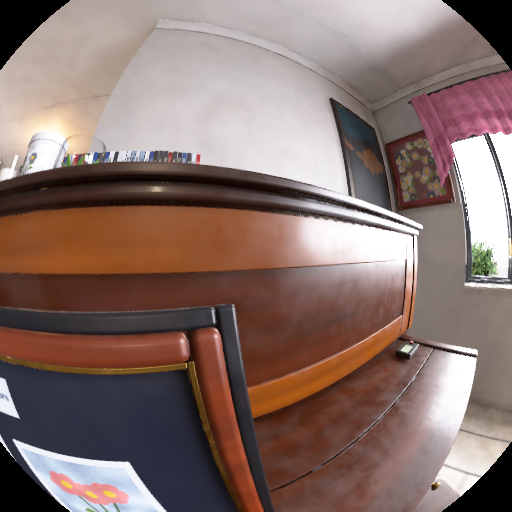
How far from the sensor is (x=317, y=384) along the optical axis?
0.348 meters

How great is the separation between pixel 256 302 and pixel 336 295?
0.610 ft

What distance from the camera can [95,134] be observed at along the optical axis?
44.2cm

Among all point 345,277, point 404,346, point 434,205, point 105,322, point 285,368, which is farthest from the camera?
point 434,205

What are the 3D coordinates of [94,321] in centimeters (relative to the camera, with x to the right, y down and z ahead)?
(-7.8, 3.1, 6.4)

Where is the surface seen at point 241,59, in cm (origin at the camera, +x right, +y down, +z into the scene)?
(-8.7, -117.5, 70.0)

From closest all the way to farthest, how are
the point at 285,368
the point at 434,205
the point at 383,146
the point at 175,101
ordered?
the point at 285,368 < the point at 175,101 < the point at 434,205 < the point at 383,146

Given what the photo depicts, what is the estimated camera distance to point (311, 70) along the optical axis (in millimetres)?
951

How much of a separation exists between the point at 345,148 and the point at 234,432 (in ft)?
4.354

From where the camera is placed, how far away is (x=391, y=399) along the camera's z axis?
0.274 meters

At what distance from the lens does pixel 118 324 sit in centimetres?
7.1

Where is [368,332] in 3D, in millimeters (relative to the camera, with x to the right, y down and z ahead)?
(313, 213, 437)

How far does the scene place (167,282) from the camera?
0.234m

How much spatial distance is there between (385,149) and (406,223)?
4.594 feet

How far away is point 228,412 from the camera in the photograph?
0.079 m

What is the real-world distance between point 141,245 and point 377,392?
1.892 ft

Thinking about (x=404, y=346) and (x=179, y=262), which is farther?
(x=404, y=346)

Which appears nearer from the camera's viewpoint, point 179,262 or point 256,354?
point 179,262

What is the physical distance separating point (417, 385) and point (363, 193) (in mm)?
1095

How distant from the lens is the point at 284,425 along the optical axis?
272 millimetres

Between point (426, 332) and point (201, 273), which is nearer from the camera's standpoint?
point (201, 273)

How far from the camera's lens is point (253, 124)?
0.733m

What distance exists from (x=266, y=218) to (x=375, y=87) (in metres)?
1.972
